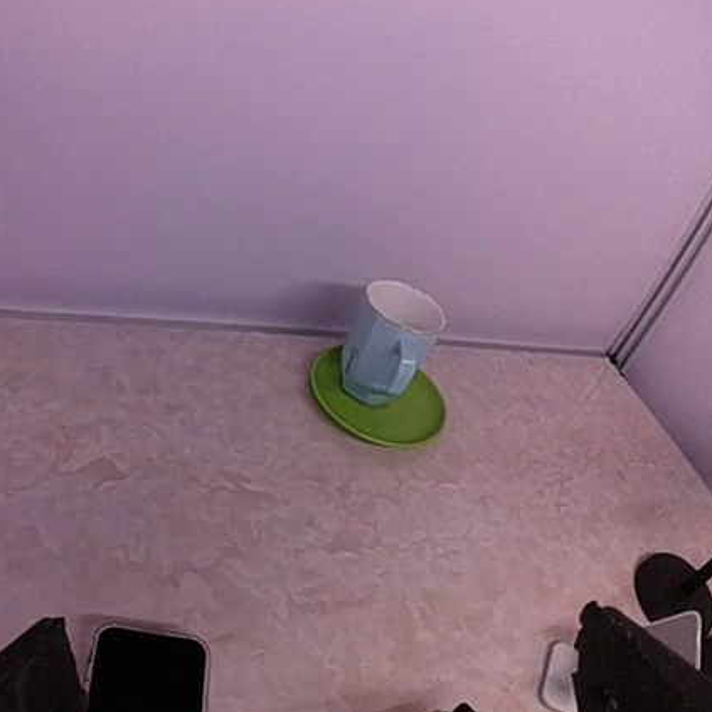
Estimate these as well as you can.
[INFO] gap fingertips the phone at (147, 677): 28.6 centimeters
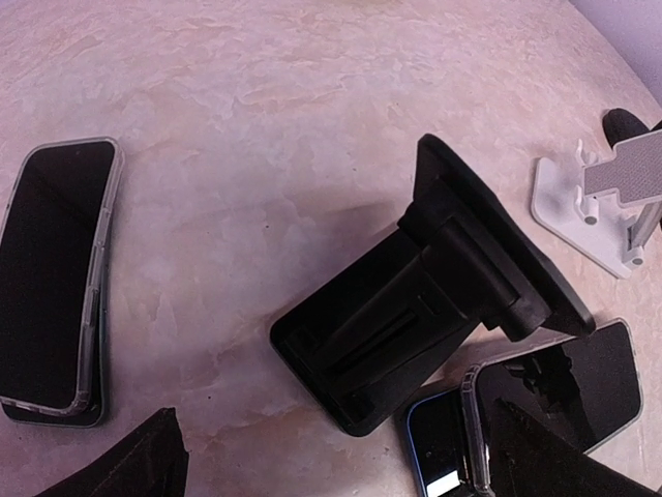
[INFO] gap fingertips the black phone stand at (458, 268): 5.6 centimeters
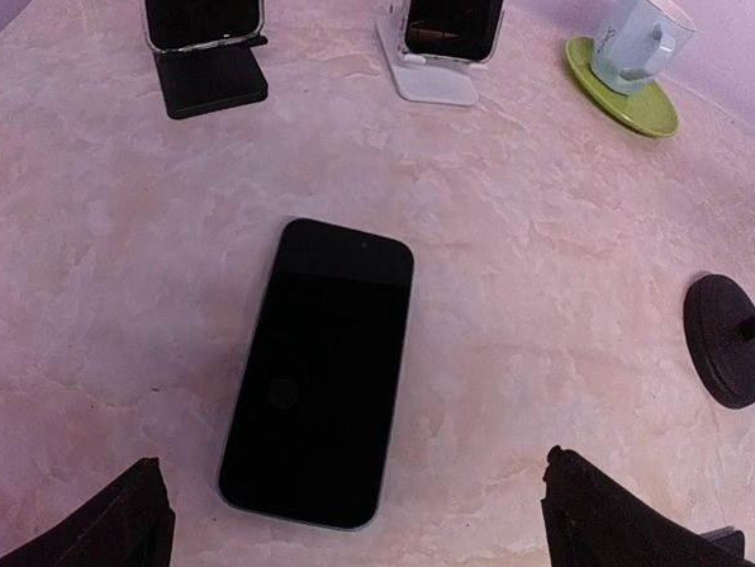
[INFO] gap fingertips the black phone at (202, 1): 25.8 centimeters
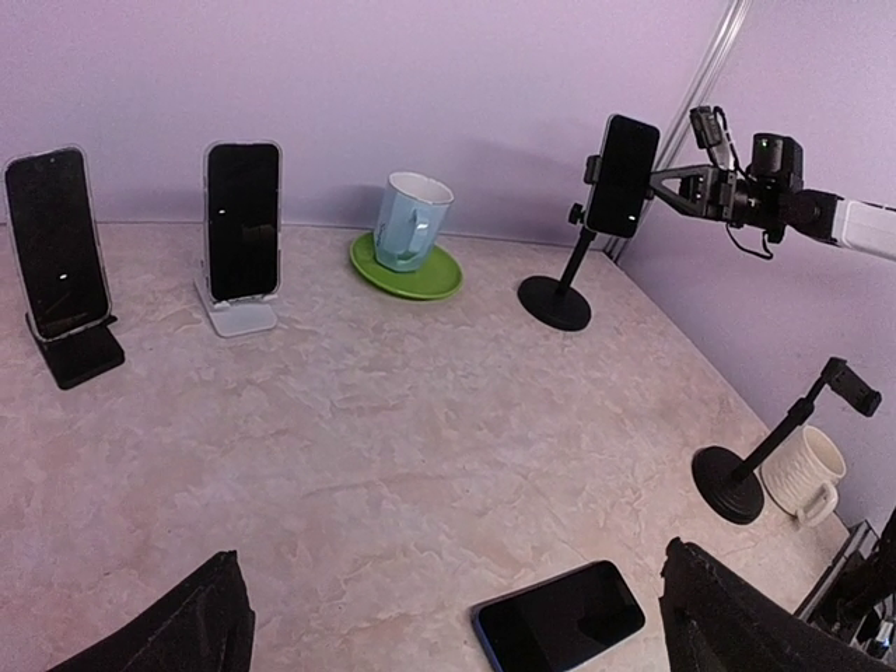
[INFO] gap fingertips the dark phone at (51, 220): 39.0 centimeters
